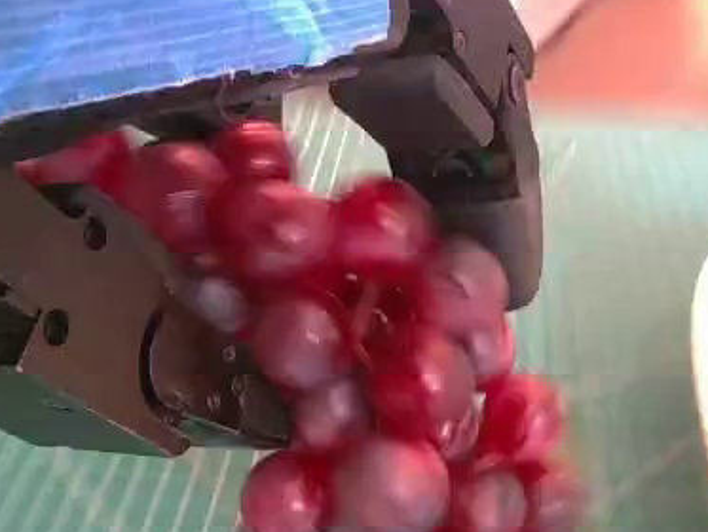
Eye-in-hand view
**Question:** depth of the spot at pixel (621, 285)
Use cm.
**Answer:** 32.9 centimeters

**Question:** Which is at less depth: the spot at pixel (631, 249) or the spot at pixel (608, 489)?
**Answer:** The spot at pixel (608, 489)

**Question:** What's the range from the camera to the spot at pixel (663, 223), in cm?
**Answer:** 35.9 centimeters

